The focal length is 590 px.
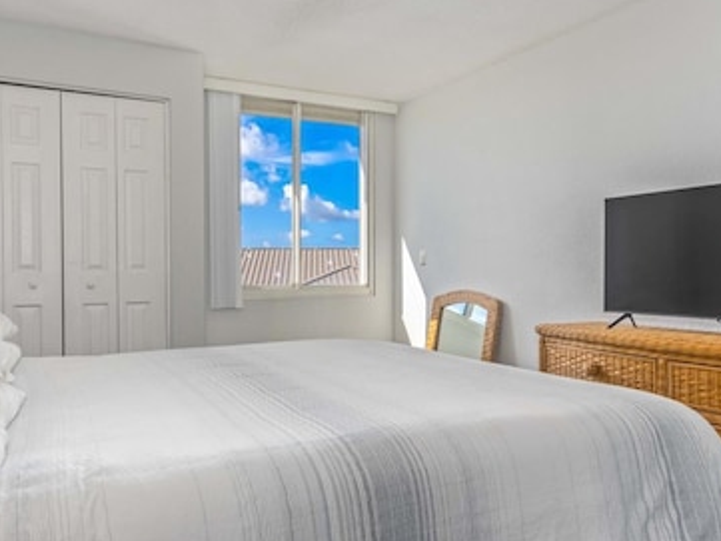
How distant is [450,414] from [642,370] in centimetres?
171

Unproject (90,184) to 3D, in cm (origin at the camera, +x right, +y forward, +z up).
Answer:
(-168, 355, 53)

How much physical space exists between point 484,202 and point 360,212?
122cm

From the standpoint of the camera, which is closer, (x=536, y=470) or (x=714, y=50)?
(x=536, y=470)

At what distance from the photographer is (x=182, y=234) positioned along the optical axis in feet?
12.6

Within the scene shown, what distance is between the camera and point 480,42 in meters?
3.84

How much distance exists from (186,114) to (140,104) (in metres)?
0.30

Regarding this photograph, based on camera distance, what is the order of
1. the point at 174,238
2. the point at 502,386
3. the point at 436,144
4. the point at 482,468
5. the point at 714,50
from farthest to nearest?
the point at 436,144 > the point at 174,238 > the point at 714,50 > the point at 502,386 > the point at 482,468

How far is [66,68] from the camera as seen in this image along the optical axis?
3.42 meters

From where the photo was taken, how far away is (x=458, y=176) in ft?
14.9

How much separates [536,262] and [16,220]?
319 centimetres

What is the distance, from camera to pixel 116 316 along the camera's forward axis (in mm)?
3622

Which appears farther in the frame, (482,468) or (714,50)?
(714,50)

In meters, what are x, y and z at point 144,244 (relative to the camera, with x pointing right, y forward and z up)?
(-1.40, 3.73, 0.17)

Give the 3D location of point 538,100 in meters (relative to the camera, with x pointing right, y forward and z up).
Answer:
(1.09, 3.89, 1.06)

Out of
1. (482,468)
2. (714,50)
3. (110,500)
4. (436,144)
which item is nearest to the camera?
(110,500)

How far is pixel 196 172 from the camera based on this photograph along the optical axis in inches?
153

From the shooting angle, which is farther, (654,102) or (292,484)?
(654,102)

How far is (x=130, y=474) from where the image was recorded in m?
0.92

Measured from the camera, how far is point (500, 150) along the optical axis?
13.7 ft

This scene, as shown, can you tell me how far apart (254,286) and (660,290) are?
9.11 ft

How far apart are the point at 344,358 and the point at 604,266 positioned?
72.8 inches

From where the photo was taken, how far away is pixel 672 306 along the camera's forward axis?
9.46 feet
